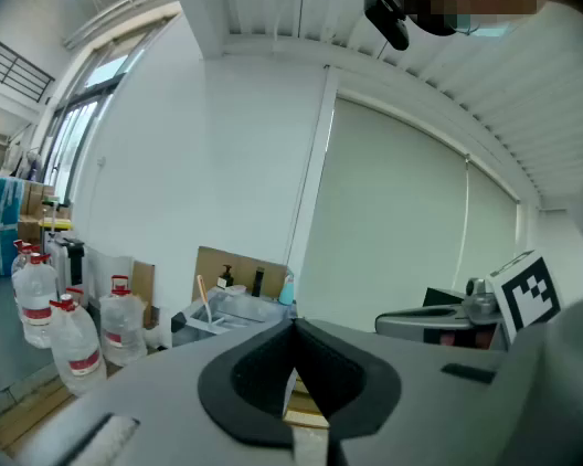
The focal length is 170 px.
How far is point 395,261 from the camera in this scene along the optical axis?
119.2 centimetres

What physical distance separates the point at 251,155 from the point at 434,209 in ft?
5.189

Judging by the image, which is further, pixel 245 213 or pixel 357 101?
pixel 357 101

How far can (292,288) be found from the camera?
888 millimetres

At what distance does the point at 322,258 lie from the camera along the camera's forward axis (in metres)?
1.141

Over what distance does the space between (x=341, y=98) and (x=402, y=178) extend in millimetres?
839

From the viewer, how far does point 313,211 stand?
1.012 metres

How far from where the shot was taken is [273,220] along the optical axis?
39.94 inches

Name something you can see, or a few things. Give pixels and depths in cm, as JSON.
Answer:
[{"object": "squeegee", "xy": [202, 293], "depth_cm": 67.0}]

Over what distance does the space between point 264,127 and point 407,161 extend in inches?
47.12

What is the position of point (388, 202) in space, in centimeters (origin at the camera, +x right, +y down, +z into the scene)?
(75.1, -24.0, 118.7)

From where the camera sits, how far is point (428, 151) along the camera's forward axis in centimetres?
122.6

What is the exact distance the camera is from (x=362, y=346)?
0.067 m

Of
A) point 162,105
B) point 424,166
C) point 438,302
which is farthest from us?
point 424,166

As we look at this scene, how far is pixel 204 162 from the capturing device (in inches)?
38.90

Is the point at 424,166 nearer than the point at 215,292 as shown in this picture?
No

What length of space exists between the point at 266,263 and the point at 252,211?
1.084 feet

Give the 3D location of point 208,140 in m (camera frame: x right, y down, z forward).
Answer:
(-0.567, -0.637, 0.991)
